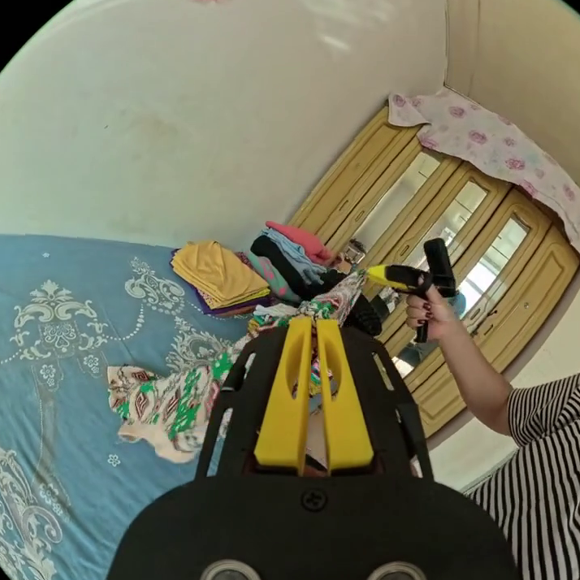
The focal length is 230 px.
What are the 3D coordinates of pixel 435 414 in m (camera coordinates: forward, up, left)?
(1.632, -1.138, -1.364)

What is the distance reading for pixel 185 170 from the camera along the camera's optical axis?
3.960 ft

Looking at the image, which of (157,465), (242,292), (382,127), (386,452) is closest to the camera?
(386,452)

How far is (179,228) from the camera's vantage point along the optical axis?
1448mm

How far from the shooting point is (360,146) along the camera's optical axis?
5.579 feet

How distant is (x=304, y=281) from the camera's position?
1.624 m

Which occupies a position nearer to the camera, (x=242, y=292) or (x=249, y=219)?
(x=242, y=292)

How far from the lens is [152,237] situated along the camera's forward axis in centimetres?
133.9

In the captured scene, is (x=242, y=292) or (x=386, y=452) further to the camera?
(x=242, y=292)

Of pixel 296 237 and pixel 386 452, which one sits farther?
pixel 296 237

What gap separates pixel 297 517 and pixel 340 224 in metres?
2.022

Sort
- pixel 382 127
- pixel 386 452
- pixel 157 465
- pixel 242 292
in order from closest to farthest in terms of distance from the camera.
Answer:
pixel 386 452 < pixel 157 465 < pixel 242 292 < pixel 382 127

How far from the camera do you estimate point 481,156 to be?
3.896ft

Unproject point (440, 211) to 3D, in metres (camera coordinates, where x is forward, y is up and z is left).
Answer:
(1.618, 0.712, -1.237)

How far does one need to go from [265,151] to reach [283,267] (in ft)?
2.742

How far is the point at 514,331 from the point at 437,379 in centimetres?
83.0

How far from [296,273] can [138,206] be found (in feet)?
3.641

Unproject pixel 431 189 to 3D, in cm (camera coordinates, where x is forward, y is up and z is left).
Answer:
(161.3, 89.7, -115.5)

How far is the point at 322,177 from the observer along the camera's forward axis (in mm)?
1935

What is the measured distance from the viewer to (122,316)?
0.763m

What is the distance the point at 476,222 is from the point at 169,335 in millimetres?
2208

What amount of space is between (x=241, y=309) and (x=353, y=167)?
4.854ft

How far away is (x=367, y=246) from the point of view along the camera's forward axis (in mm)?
2012
